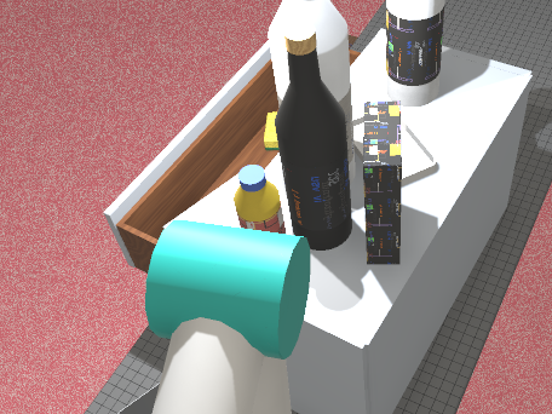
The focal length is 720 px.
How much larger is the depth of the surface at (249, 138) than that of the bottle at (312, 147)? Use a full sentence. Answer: The range offset of the surface at (249, 138) beyond the bottle at (312, 147) is 47.4 centimeters.
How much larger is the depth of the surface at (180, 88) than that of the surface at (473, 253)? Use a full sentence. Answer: The range offset of the surface at (180, 88) beyond the surface at (473, 253) is 164.3 centimeters.
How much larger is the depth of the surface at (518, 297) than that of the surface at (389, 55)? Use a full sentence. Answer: The range offset of the surface at (518, 297) beyond the surface at (389, 55) is 104.9 centimeters.
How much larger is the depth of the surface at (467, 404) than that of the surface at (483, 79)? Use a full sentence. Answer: The range offset of the surface at (467, 404) beyond the surface at (483, 79) is 80.5 centimeters.
